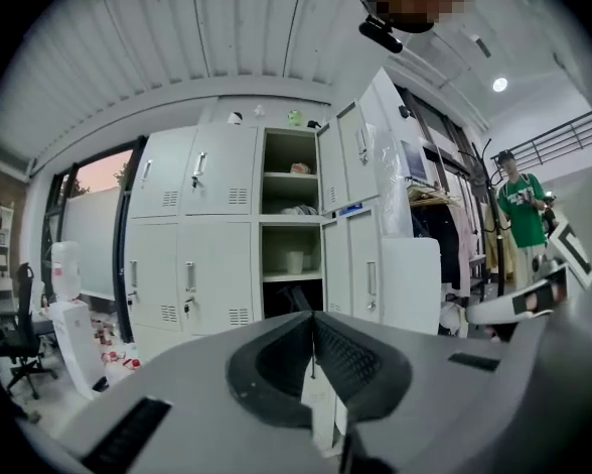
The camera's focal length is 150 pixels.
What is the distance between the camera and pixel <357, 173> in millimetres? Just the number.
458
What is the depth value of pixel <311, 273> in millimetres? Just the number.
621
Assess if pixel <244, 137> is at a larger distance from the camera than pixel <441, 204>.
no
the depth at pixel <418, 183> in millimetres? Just the number.
1034
